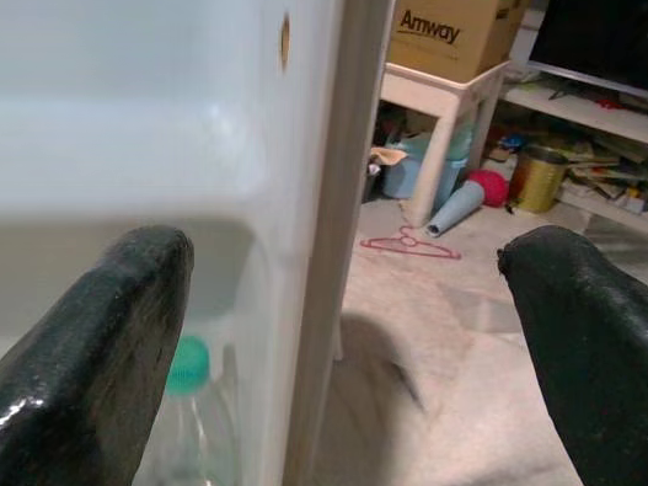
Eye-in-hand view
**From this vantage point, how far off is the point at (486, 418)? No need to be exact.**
Roughly 0.89 m.

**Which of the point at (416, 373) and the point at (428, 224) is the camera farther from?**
The point at (428, 224).

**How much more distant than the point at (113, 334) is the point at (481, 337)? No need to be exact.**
Roughly 0.96 m.

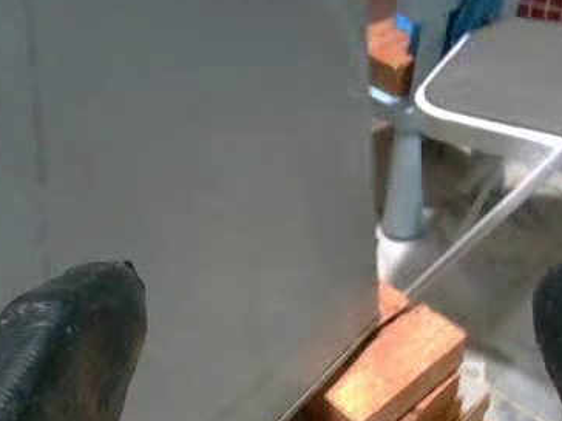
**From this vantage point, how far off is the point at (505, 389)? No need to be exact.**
Roughly 0.94 m.

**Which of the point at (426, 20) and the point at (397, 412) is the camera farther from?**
The point at (426, 20).

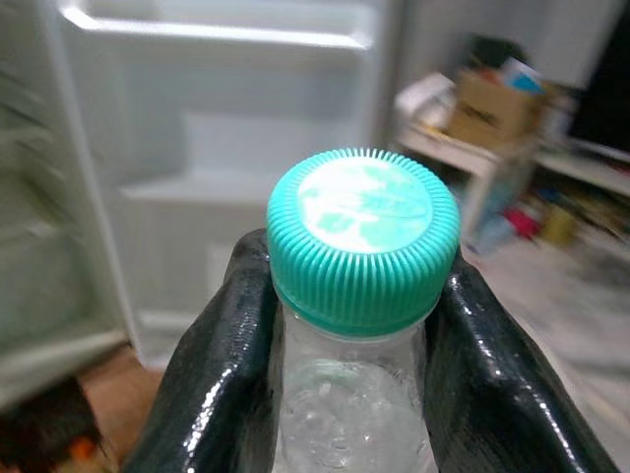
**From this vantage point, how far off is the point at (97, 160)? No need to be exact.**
Roughly 0.49 m.

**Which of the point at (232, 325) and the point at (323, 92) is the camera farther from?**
The point at (323, 92).

